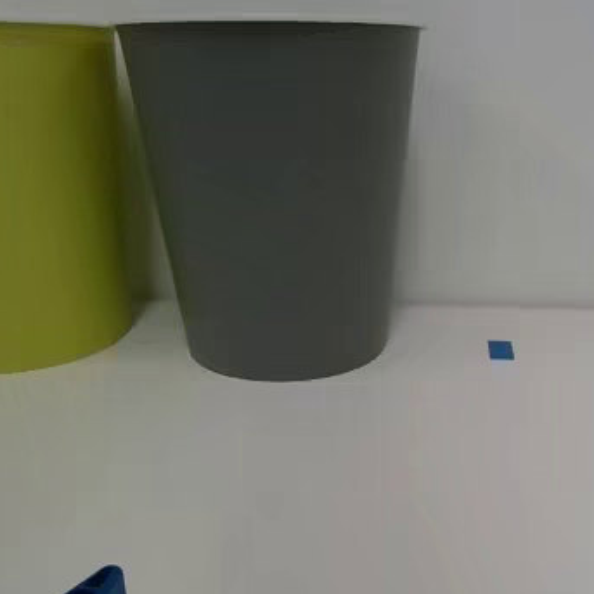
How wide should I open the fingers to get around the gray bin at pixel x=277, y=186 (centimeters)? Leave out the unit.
16.2
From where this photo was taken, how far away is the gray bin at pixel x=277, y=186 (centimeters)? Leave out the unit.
41.2
